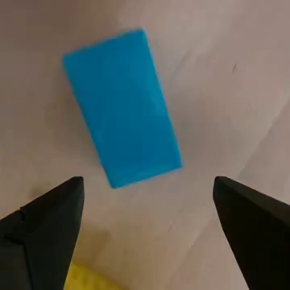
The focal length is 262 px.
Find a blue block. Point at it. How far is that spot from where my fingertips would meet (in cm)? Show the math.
Where the fingertips would meet: pixel (152, 188), depth ≈ 10.9 cm
Blue block: pixel (123, 119), depth ≈ 11.1 cm
Forward = object depth - fingertip depth = 11.1 - 10.9 = 0.2 cm
Right of the fingertips ≈ -1.3 cm
Down from the fingertips ≈ -2.8 cm
Distance = sqrt(forward^2 + right^2 + down^2) = sqrt(0.2^2 + (-1.3)^2 + (-2.8)^2) = 3.1 cm
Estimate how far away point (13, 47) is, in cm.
11.4
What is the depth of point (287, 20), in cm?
12.0
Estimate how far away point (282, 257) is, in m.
0.067
